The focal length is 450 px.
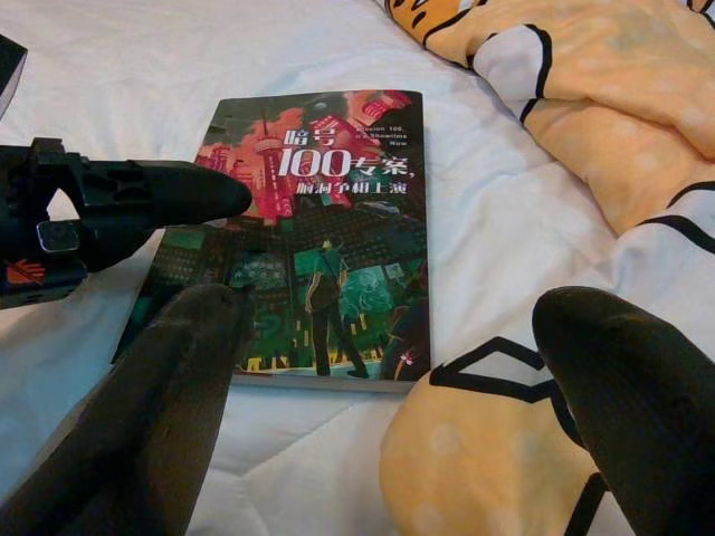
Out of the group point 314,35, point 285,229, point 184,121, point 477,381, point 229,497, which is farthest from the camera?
point 314,35

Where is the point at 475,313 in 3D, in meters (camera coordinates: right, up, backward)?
(0.054, -0.022, -0.209)

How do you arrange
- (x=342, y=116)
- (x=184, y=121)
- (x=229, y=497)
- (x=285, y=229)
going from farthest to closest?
(x=184, y=121) > (x=342, y=116) > (x=285, y=229) > (x=229, y=497)

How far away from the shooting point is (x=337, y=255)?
0.748 feet

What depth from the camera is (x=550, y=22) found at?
1.027 feet

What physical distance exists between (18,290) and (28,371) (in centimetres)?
8.9

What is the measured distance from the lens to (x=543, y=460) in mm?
152

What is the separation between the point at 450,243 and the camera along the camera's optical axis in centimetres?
23.8

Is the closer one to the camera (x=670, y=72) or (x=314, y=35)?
(x=670, y=72)

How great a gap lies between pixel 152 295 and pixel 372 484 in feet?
0.455

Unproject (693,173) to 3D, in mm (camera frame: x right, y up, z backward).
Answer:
(158, 43, -212)

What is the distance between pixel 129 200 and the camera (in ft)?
0.631

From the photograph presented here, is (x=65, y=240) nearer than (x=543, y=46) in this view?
Yes

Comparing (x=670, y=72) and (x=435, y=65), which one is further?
(x=435, y=65)

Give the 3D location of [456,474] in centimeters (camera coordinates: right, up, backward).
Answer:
(3.5, -7.3, -15.8)

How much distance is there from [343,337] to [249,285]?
56 millimetres

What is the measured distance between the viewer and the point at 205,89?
37.1 cm

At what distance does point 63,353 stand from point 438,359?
0.623 feet

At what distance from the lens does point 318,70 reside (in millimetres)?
382

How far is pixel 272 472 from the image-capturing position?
19.4 centimetres

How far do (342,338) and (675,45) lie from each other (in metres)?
0.292

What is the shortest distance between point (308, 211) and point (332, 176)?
0.029 meters

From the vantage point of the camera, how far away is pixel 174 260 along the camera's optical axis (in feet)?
0.781
